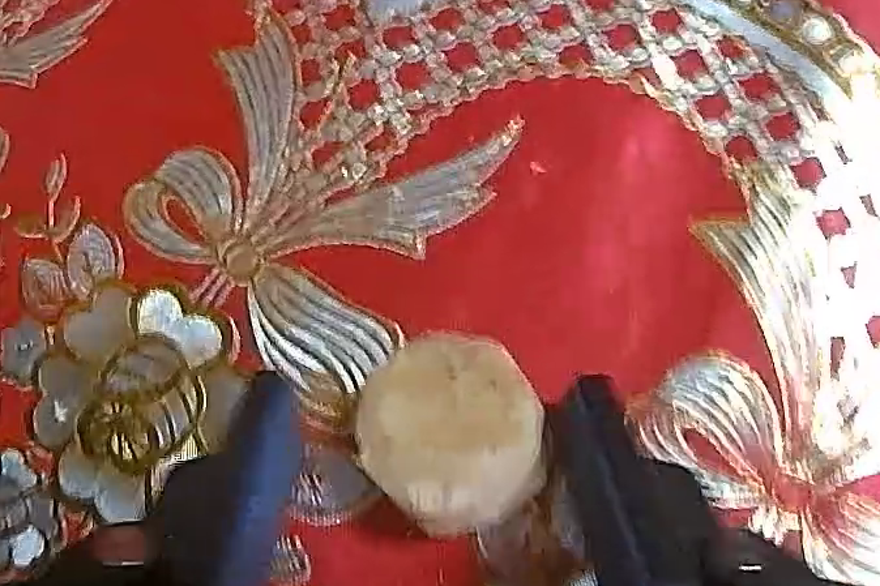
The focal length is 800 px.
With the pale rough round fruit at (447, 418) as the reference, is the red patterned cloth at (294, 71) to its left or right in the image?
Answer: left
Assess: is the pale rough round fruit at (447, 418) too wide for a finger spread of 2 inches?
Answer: no
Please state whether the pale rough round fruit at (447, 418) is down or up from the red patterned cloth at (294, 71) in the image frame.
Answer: down
